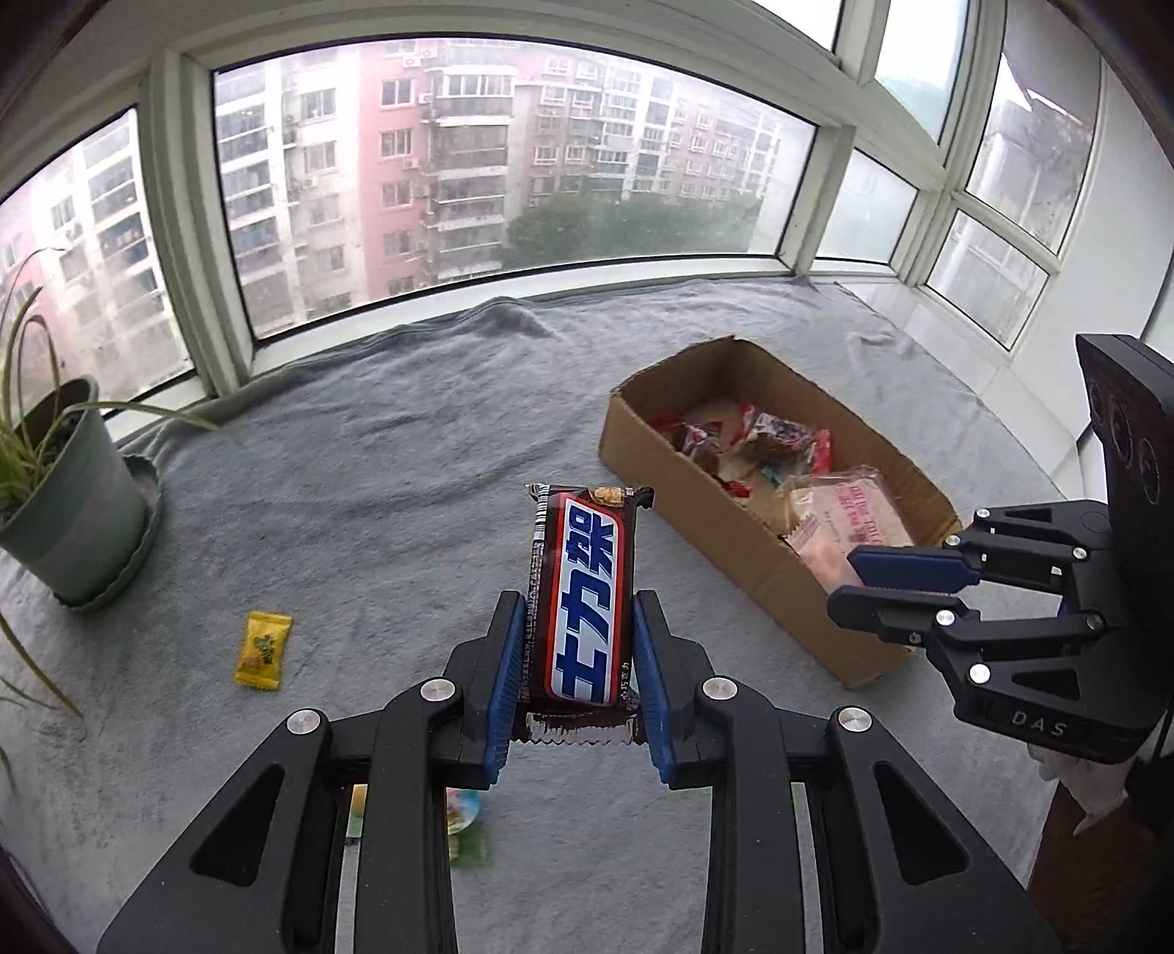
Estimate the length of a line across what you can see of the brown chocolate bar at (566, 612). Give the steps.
Real size ≈ 2.6 cm
Endpoints: (528, 610), (630, 616)
Size in pixels = √((630 - 528)² + (616 - 610)²) = 102 px
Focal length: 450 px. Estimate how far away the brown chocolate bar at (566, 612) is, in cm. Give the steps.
Distance from the camera = focal length × real size / size in pixels = 450 × 2.6 / 102 = 11.5 cm
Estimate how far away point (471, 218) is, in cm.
40.6
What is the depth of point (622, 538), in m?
0.122
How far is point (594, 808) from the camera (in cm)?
18.3
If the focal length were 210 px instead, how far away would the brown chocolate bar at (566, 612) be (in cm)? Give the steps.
Distance from the camera = focal length × real size / size in pixels = 210 × 2.6 / 102 = 5.4 cm
